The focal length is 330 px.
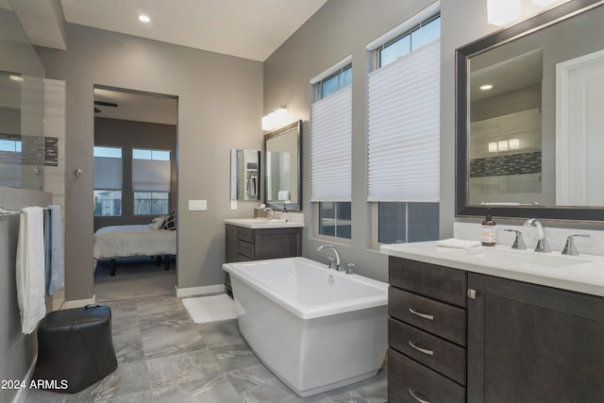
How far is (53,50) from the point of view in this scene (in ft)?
11.7

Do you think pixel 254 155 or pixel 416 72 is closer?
pixel 416 72

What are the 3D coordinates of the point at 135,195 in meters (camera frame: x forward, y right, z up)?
(7.59, -3.82, 0.13)

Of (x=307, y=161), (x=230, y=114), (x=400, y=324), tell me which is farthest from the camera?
(x=230, y=114)

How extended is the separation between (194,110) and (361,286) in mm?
3123

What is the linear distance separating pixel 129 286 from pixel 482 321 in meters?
4.56

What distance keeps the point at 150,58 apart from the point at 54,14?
3.67ft

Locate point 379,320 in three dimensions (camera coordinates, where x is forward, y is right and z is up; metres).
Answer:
(2.03, 0.48, -0.73)

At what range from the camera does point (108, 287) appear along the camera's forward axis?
4.50 metres

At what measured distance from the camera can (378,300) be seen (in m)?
1.94

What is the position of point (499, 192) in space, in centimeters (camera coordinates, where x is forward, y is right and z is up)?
(175, 105, 5)

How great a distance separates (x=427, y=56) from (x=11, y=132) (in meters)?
2.66

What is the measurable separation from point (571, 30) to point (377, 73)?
1.32 meters

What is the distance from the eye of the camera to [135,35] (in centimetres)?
389

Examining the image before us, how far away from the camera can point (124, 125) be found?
24.5 feet

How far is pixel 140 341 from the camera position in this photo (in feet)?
9.11

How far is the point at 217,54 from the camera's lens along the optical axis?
4.35 metres

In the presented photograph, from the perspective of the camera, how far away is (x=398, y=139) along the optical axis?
2.42m

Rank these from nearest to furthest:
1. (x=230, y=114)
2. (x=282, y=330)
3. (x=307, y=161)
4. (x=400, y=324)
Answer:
(x=400, y=324) → (x=282, y=330) → (x=307, y=161) → (x=230, y=114)

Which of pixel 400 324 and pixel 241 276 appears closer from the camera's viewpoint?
pixel 400 324

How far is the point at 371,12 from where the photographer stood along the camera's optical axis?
8.72 feet

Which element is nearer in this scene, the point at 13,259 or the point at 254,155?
the point at 13,259

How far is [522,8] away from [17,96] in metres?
3.03
